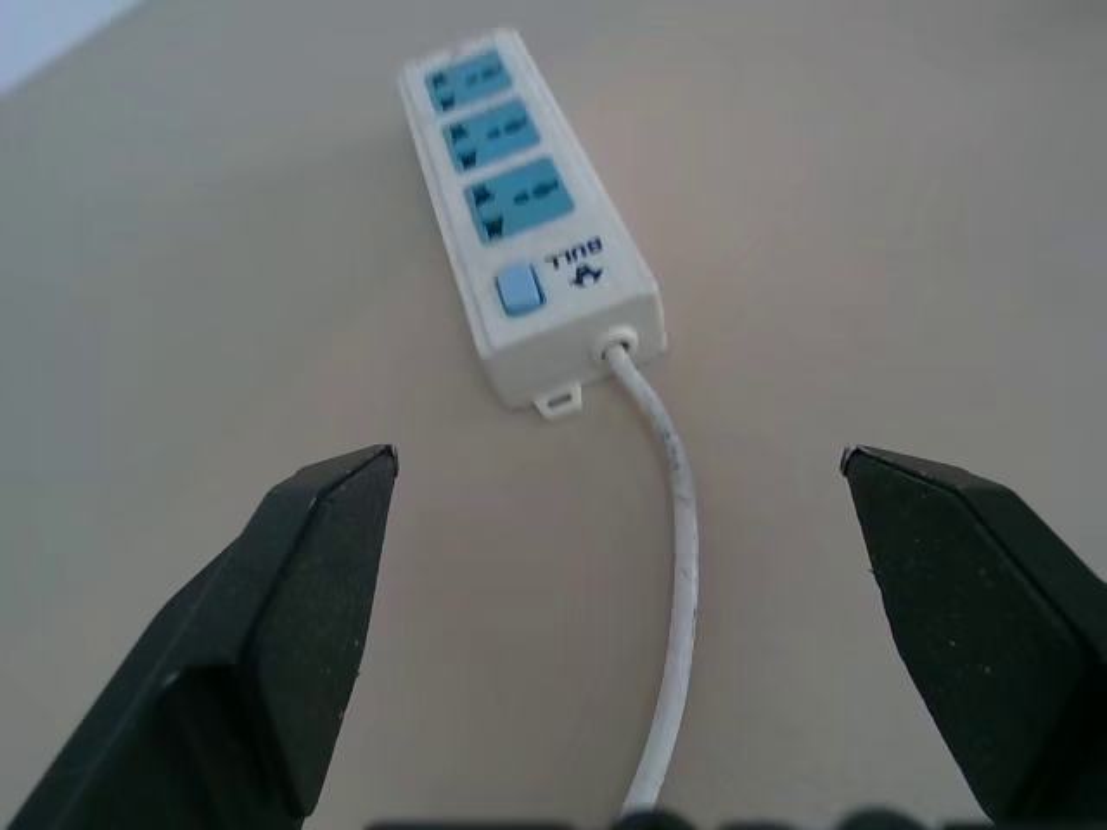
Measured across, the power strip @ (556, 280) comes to 2 in.
